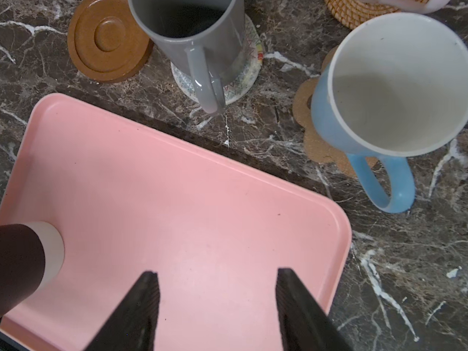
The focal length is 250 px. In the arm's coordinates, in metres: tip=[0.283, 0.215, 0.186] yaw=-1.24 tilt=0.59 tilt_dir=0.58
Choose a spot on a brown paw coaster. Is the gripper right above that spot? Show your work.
Brown paw coaster: pixel (320, 153)
Going straight down, the gripper lands at: (245, 212)
Error right in the image ≈ 0.077 m
Error up in the image ≈ 0.058 m
Image right, in the arm's axes = (cos(yaw), sin(yaw)) = (cos(-1.24), sin(-1.24)) = (0.325, -0.946)
Image up, in the arm's axes = (-sin(yaw), cos(yaw)) = (0.946, 0.325)
Move = error right × image right + error up × image up = 0.077 × (0.325, -0.946) + 0.058 × (0.946, 0.325) = (0.080, -0.054) m
Target = tip + move = (0.283, 0.215) + (0.080, -0.054) = (0.363, 0.161) m
Distance to move = √(0.080² + (-0.054)²) = 0.097 m
Lined up (within 0.02 m)? 0.097 ≥ 0.02, so no
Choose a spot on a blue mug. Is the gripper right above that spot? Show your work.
Blue mug: pixel (387, 60)
Going straight down, the gripper lands at: (245, 212)
Error right in the image ≈ 0.113 m
Error up in the image ≈ 0.121 m
Image right, in the arm's axes = (cos(yaw), sin(yaw)) = (cos(-1.24), sin(-1.24)) = (0.325, -0.946)
Image up, in the arm's axes = (-sin(yaw), cos(yaw)) = (0.946, 0.325)
Move = error right × image right + error up × image up = 0.113 × (0.325, -0.946) + 0.121 × (0.946, 0.325) = (0.151, -0.068) m
Target = tip + move = (0.283, 0.215) + (0.151, -0.068) = (0.434, 0.147) m
Distance to move = √(0.151² + (-0.068)²) = 0.166 m
Lined up (within 0.02 m)? 0.166 ≥ 0.02, so no
